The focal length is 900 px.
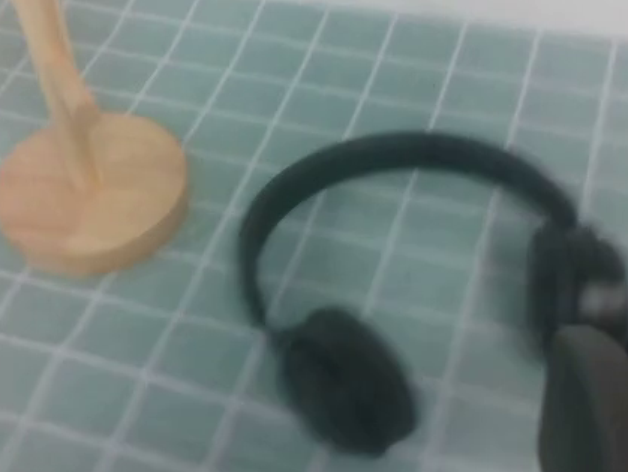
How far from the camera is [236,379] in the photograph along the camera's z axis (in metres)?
0.458

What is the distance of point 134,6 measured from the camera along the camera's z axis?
68.5 cm

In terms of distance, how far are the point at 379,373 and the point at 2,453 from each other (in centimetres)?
19.0

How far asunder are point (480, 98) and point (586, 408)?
52.6 centimetres

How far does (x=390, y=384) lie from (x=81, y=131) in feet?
0.711

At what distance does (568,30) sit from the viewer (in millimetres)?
638

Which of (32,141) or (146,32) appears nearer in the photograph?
(32,141)

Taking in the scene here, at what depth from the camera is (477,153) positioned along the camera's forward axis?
0.538 metres

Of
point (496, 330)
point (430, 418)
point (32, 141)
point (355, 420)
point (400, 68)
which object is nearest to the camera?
point (355, 420)

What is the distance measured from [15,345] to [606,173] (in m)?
0.350

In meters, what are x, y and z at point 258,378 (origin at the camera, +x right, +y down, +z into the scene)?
(-0.028, 0.072, 0.458)

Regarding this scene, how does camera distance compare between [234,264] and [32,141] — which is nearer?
[234,264]

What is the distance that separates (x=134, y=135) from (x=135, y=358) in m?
0.154

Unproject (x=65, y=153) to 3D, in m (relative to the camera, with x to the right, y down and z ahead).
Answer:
(-0.137, -0.046, 0.494)

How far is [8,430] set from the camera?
44.3 centimetres

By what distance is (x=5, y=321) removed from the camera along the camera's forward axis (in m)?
0.488

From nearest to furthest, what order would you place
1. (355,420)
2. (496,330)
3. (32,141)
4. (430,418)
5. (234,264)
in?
(355,420), (430,418), (496,330), (234,264), (32,141)

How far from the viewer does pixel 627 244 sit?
1.666ft

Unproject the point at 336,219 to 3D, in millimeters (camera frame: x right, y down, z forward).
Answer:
(13, -10, 529)

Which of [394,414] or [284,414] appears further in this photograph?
[284,414]

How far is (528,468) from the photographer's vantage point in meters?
0.420

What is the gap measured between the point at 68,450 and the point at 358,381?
0.497 feet

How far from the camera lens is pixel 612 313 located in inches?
16.13
